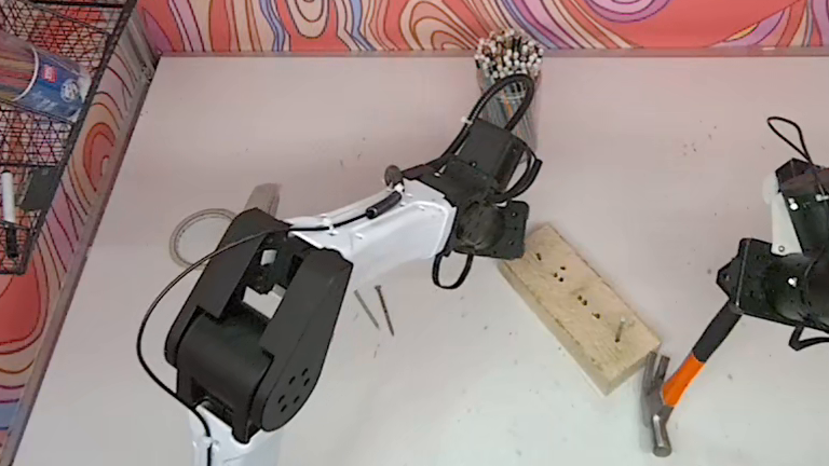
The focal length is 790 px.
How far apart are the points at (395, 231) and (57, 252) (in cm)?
62.5
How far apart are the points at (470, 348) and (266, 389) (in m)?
0.453
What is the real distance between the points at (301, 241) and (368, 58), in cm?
73.7
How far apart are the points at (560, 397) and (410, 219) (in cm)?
36.5
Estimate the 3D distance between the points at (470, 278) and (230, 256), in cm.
36.7
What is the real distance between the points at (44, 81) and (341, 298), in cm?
41.9
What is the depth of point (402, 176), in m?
0.725
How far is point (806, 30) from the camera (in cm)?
125.3
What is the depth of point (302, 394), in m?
0.554
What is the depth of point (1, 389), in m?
0.905
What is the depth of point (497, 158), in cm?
79.9
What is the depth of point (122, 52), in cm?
121.2
